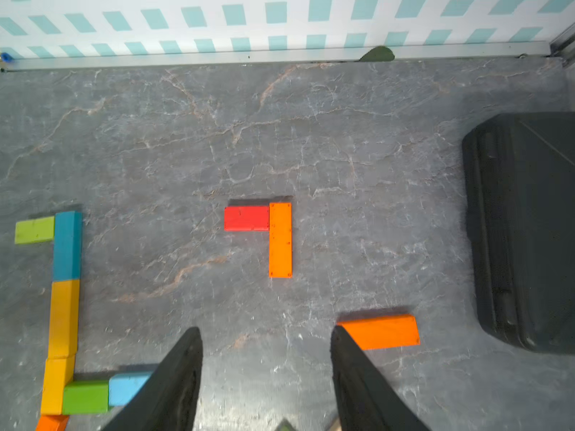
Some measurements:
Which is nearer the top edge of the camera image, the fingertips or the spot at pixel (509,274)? The spot at pixel (509,274)
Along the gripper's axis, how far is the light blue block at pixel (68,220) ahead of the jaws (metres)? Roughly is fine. Around 0.23 m
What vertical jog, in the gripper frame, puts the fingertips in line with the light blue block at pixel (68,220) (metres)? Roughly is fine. 0.08 m down
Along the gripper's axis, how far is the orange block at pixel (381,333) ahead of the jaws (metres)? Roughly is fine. Around 0.13 m
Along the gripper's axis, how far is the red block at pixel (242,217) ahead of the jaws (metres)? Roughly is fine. Around 0.22 m
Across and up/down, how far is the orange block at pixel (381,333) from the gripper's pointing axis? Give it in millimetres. 134 mm to the right; 161 mm down
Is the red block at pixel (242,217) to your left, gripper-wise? Yes
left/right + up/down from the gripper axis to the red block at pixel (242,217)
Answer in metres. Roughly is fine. 0.03 m to the left; 0.07 m down
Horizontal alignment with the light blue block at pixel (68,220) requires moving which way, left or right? Left
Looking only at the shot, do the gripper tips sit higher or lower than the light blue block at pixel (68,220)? Lower
